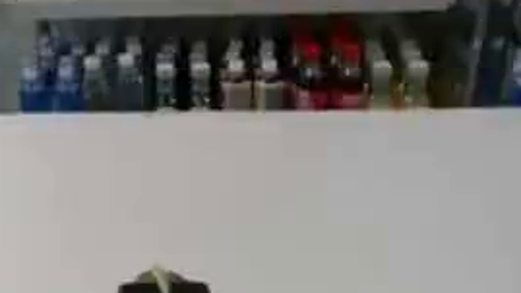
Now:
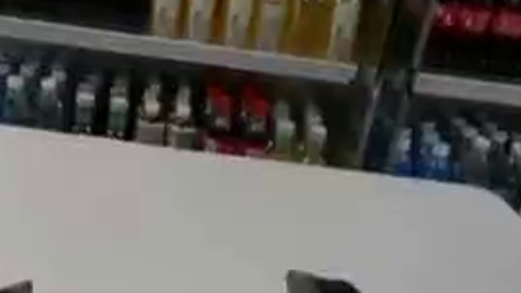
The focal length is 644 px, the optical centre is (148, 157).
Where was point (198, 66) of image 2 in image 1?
[279, 17]
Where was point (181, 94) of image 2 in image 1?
[264, 49]
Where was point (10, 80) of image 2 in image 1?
[87, 61]
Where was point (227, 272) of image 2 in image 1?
[367, 248]
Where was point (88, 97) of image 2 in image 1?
[167, 68]
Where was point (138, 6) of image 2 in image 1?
out of view
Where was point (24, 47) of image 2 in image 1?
[96, 25]
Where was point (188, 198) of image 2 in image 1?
[305, 167]
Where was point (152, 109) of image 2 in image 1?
[235, 69]
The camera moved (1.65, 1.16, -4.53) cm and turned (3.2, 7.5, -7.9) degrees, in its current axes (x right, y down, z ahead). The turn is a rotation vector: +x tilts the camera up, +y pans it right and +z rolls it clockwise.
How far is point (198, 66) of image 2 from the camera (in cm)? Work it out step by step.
Match in image 1: (279, 17)
Lens distortion: small
Without the rotation = (279, 17) rotated by (-3.2, -7.5, 7.9) degrees = (207, 69)
Shift in x = 207 − 198 = 9 px, too small to triangulate
Estimated depth ≈ 154.7 cm
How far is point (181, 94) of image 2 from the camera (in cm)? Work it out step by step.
Match in image 1: (264, 49)
Lens distortion: small
Without the rotation = (264, 49) rotated by (-3.2, -7.5, 7.9) degrees = (189, 98)
Shift in x = 189 − 181 = 8 px, too small to triangulate
Estimated depth ≈ 146.1 cm
